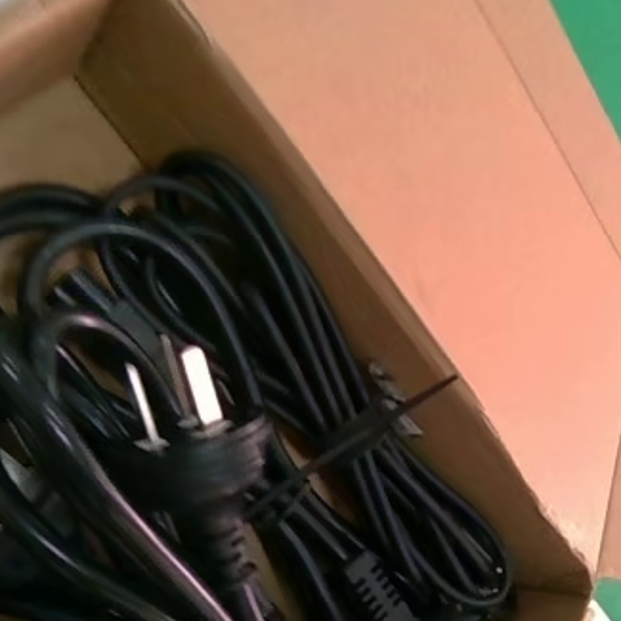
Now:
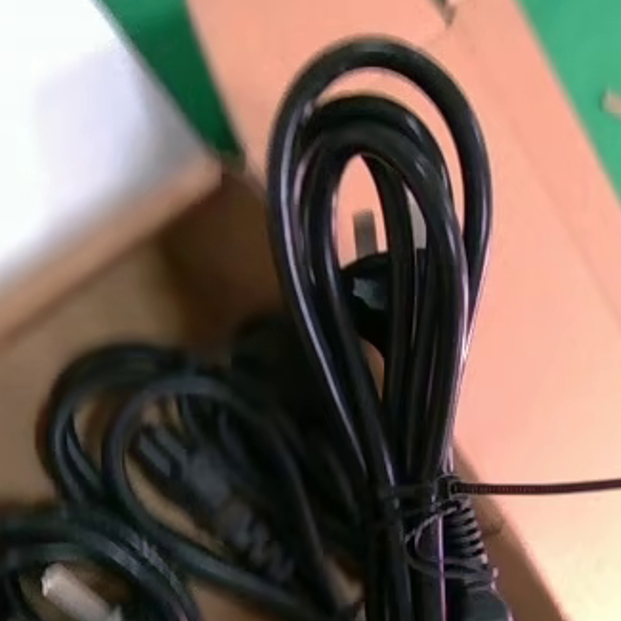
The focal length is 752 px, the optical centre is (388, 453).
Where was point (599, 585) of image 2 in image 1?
[565, 456]
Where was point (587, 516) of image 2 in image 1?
[552, 386]
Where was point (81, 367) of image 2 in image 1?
out of view
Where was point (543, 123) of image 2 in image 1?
out of view
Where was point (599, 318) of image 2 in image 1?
[564, 189]
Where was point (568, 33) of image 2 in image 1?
out of view
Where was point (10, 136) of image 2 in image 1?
out of view
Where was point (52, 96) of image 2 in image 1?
out of view
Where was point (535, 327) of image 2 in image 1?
[492, 187]
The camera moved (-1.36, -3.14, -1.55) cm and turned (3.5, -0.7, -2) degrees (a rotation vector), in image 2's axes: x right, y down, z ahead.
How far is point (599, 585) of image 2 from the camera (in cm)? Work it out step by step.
Match in image 1: (565, 456)
Lens distortion: small
With the camera's turn undone = (565, 456) rotated by (-3.5, 0.7, 2) degrees = (574, 508)
Shift in y = 508 - 585 = -77 px
Pixels from centre = 508 - 453 = 55 px
Depth = (focal length * move down - pixels from centre * move ahead) / shift = (752 * (-3.14) - 55 * (-1.55)) / (-77) = (-2361.28 - (-85.25)) / (-77) = -2276.03 / (-77) = 29.6 cm
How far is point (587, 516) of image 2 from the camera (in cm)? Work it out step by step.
Match in image 1: (552, 386)
Lens distortion: small
With the camera's turn undone = (552, 386) rotated by (-3.5, 0.7, 2) degrees = (563, 438)
Shift in y = 438 - 516 = -78 px
Pixels from centre = 438 - 453 = -15 px
Depth = (focal length * move down - pixels from centre * move ahead) / shift = (752 * (-3.14) - (-15) * (-1.55)) / (-78) = (-2361.28 - 23.25) / (-78) = -2384.53 / (-78) = 30.6 cm
